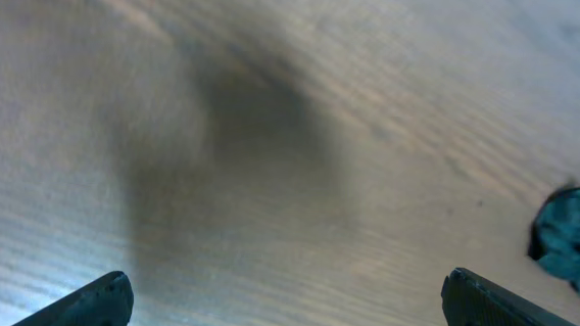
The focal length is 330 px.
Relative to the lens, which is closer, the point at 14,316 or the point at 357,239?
the point at 14,316

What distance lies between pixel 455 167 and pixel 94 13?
0.992ft

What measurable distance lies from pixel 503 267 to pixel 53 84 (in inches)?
14.74

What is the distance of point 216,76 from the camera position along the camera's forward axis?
9.10 inches

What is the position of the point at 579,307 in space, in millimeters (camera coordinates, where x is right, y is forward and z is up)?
(286, 323, -142)

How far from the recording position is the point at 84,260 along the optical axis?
181 millimetres

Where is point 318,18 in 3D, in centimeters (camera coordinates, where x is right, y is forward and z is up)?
(2.3, 27.2, 11.7)

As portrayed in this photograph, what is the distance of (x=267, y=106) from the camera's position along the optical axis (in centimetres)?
24.0

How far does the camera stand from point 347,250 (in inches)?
9.50

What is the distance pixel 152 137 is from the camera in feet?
0.681

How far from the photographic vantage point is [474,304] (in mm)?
79

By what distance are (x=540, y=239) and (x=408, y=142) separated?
0.555 ft

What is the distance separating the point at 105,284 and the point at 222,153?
14.5 centimetres

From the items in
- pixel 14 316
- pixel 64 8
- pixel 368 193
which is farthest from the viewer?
pixel 368 193

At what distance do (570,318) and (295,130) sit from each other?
12.82 inches

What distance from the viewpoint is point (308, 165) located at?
24.3cm

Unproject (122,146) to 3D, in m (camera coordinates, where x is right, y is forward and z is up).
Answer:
(-0.102, 0.200, 0.010)

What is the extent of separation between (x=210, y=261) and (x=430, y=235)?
178 mm

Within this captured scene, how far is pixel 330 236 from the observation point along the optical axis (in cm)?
23.9

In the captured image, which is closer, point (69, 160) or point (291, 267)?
point (69, 160)

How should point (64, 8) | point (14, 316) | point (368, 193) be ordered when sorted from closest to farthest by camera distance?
point (14, 316) < point (64, 8) < point (368, 193)

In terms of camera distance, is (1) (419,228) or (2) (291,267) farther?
(1) (419,228)

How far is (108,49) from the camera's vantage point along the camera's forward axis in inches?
8.20
